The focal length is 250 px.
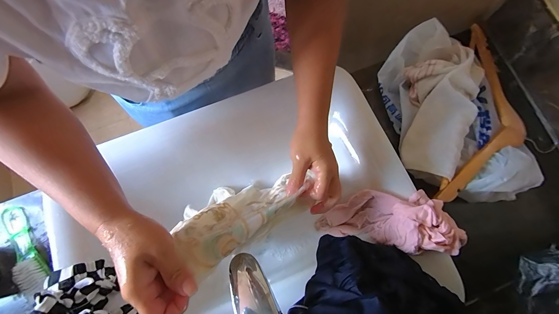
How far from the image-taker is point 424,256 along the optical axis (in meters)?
0.36

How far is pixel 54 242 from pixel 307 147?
1.344 feet

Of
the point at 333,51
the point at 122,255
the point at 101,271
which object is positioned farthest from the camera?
the point at 101,271

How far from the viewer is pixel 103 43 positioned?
0.21 meters

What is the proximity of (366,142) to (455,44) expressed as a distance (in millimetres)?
291

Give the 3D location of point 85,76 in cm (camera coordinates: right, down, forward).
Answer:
(-18.6, -7.8, 23.9)

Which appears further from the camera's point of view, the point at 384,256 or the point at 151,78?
the point at 384,256

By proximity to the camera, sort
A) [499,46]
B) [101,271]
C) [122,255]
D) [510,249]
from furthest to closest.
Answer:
1. [499,46]
2. [510,249]
3. [101,271]
4. [122,255]

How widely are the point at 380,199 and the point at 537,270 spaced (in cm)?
21.9

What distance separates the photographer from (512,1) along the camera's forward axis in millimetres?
510

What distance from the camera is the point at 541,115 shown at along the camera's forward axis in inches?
19.96

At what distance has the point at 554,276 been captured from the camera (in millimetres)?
324

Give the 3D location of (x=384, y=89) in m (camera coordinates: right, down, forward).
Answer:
(0.222, -0.144, 0.527)

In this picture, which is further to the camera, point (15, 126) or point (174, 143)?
point (174, 143)

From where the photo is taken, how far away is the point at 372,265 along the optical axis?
296 mm

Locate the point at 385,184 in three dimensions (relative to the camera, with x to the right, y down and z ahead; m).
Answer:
(0.169, 0.044, 0.395)

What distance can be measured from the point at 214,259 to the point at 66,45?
0.24 m

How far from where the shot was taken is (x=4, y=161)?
256 mm

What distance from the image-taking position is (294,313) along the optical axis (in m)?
0.32

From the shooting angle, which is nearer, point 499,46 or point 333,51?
point 333,51

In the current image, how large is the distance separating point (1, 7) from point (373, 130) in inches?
17.01

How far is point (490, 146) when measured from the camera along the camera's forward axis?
1.529ft

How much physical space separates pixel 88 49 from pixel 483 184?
55.7cm
